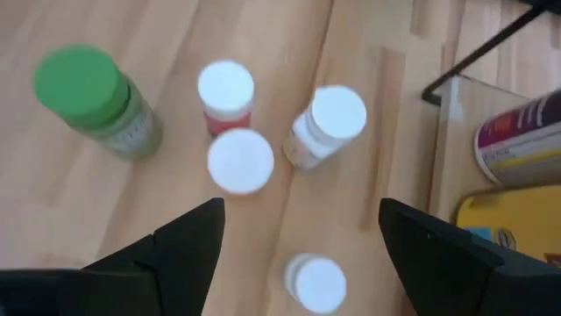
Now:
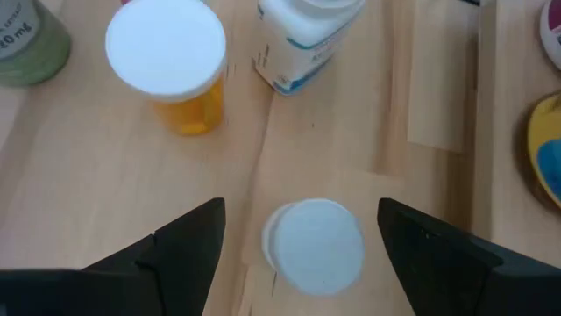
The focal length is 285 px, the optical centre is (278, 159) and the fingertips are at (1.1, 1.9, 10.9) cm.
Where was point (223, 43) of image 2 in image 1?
[272, 159]
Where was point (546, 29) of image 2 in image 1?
[477, 147]
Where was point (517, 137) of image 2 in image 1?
[451, 220]
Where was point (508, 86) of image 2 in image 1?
[450, 182]
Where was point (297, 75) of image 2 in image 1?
[311, 166]
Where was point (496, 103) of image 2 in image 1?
[441, 193]
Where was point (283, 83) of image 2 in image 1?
[301, 167]
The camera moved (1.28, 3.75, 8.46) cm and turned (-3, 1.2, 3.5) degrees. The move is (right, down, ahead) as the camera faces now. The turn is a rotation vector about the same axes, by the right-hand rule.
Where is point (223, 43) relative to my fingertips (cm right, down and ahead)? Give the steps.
In image 1: (272, 159)
Lens distortion: small
Without the rotation = (272, 159) rotated by (3, -1.2, -3.5) degrees = (266, 145)
Parallax in y = 145 - 43 = 102 px
Pixels from centre = 145 - 159 = -14 px
Depth = (focal length * move down - pixels from centre * move ahead) / parallax = (285 * 3.75 - (-14) * 8.46) / 102 = (1068.75 - (-118.44)) / 102 = 1187.19 / 102 = 11.6 cm
Right of the camera = (x - centre x) * depth / focal length = (223 - 278) * 11.6 / 285 = -2.2 cm
Down from the camera = (y - centre y) * depth / focal length = (43 - 159) * 11.6 / 285 = -4.7 cm
Offset = (right, down, depth) - fingertips = (-2.2, -4.7, 11.6) - (1.1, 1.9, 10.9) = (-3.3, -6.6, 0.7) cm
Between the fingers? no
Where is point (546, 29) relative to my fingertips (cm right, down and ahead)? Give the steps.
In image 1: (477, 147)
Lens distortion: small
Without the rotation = (477, 147) rotated by (3, -1.2, -3.5) degrees = (468, 120)
Parallax in y = 120 - 29 = 91 px
Pixels from centre = 120 - 159 = -39 px
Depth = (focal length * move down - pixels from centre * move ahead) / parallax = (285 * 3.75 - (-39) * 8.46) / 91 = (1068.75 - (-329.94)) / 91 = 1398.69 / 91 = 15.4 cm
Right of the camera = (x - centre x) * depth / focal length = (546 - 278) * 15.4 / 285 = 14.5 cm
Down from the camera = (y - centre y) * depth / focal length = (29 - 159) * 15.4 / 285 = -7.0 cm
Offset = (right, down, depth) - fingertips = (14.5, -7.0, 15.4) - (1.1, 1.9, 10.9) = (13.4, -8.9, 4.5) cm
Between the fingers? no
